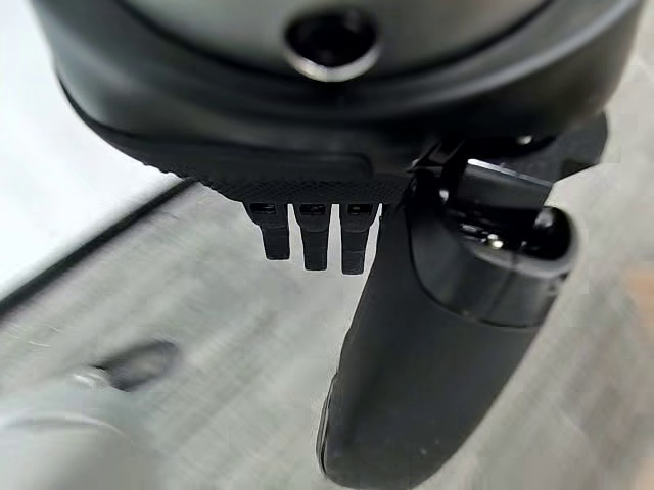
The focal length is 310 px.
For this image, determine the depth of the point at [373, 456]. 83 mm
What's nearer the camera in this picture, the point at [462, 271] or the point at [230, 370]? The point at [462, 271]
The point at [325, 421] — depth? 99 mm
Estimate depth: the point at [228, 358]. 541 mm
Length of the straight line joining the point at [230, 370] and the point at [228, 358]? 19 mm
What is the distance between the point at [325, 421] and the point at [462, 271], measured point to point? 73 mm
